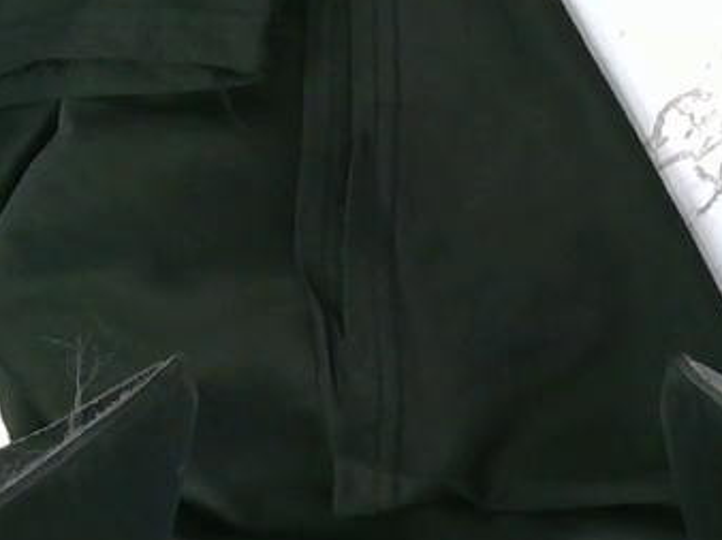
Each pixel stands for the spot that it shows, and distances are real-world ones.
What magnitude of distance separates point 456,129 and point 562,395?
0.268 ft

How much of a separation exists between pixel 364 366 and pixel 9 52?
0.142m

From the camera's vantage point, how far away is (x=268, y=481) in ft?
0.789

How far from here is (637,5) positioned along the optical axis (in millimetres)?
227

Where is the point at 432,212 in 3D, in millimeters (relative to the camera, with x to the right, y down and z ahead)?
(21, -17, 240)

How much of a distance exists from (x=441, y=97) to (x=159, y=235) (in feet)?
0.303

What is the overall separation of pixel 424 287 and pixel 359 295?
0.019 meters

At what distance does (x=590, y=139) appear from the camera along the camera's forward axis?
9.01 inches

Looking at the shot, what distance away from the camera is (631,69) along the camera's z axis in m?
0.228

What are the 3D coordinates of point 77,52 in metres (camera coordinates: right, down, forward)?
(-0.081, -0.063, 0.248)

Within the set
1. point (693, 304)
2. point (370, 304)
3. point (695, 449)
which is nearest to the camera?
point (695, 449)

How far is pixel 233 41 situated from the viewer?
0.239m

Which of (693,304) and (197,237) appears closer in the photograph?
(693,304)

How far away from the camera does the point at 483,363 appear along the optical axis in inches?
9.19

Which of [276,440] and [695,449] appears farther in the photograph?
[276,440]

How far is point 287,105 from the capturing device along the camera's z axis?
9.87 inches

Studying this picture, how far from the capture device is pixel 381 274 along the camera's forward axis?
24.2 cm

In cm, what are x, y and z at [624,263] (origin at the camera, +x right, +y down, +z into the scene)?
(7.3, -0.2, 22.5)

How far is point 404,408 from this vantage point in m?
0.238

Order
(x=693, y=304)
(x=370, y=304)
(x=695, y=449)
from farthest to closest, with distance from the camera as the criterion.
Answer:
(x=370, y=304), (x=693, y=304), (x=695, y=449)

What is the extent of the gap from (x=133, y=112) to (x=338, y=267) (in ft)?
0.244

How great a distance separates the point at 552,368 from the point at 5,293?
16.2cm
